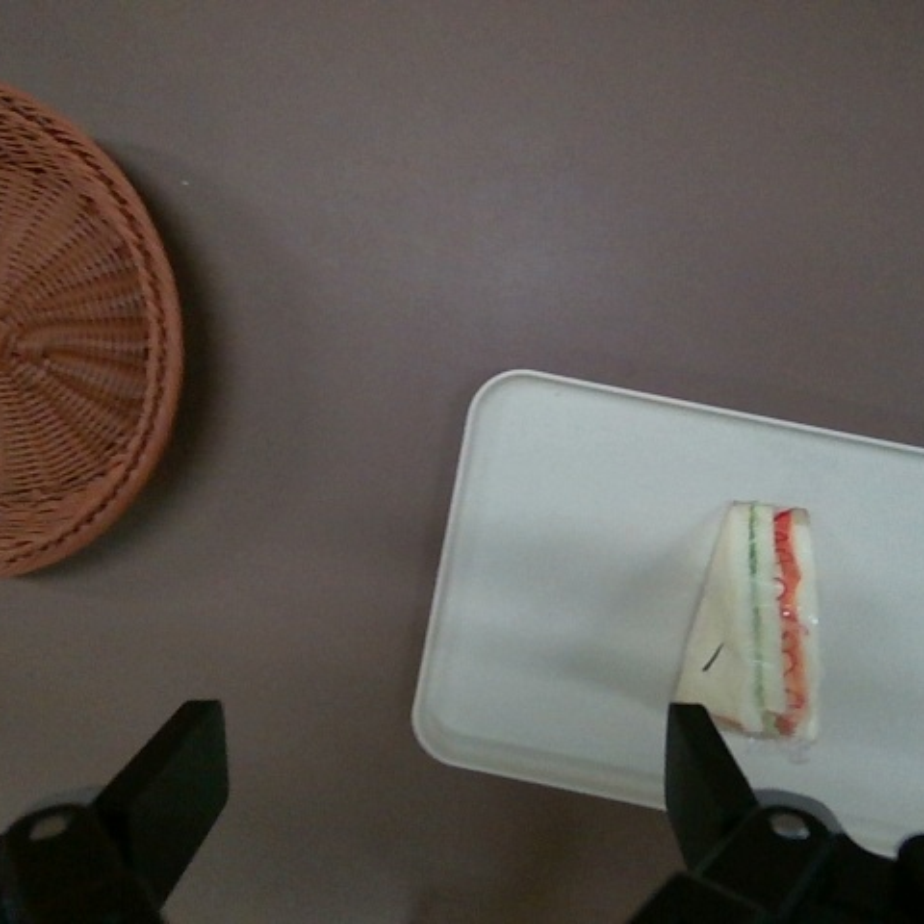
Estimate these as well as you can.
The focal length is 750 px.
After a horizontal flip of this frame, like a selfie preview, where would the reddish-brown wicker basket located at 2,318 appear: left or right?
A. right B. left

A. right

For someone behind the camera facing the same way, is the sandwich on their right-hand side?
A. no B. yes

B. yes

